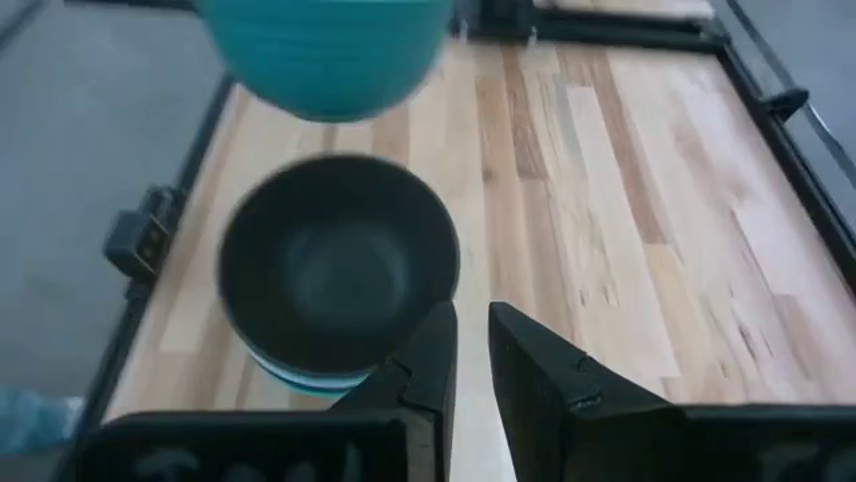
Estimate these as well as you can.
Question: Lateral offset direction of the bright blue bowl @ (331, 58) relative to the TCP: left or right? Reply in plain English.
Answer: In this image, the bright blue bowl @ (331, 58) sits on the gripper's left.

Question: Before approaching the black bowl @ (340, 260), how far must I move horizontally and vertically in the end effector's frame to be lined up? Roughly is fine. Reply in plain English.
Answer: Aligning the claw with the black bowl @ (340, 260) in the end effector's frame takes 8 cm left and 7 cm down.

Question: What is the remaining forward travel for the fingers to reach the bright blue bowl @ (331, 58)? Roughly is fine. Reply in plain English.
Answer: Projected onto the approach axis, the distance from the fingertips to the bright blue bowl @ (331, 58) comes to 14 cm.

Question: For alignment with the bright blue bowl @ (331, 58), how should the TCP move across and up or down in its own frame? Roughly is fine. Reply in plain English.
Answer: The sideways and vertical offset from the gripper's axis to the bright blue bowl @ (331, 58) is 6 cm left and 7 cm up.

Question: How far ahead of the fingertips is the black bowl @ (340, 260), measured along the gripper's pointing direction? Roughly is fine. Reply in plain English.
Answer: The forward offset of the black bowl @ (340, 260) from the gripper's fingertips along the gripper's pointing direction is 20 cm.

